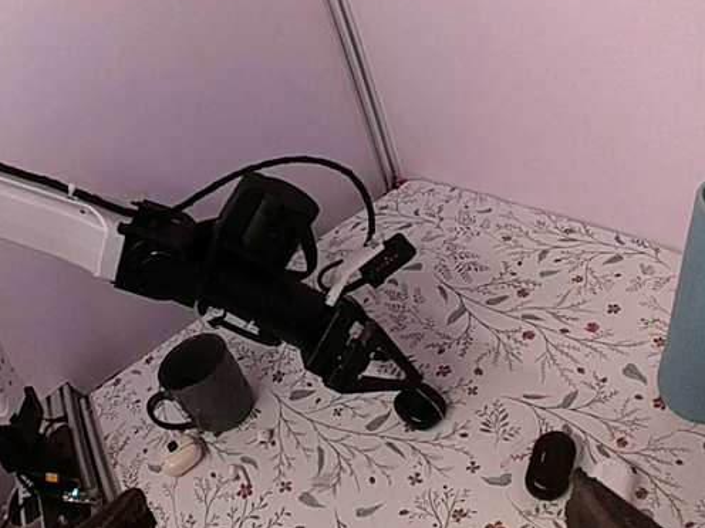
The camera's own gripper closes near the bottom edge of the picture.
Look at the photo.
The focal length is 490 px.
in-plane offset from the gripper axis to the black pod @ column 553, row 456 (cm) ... right 16.9, then down 21.4
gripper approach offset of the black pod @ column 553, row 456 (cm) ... 20.3
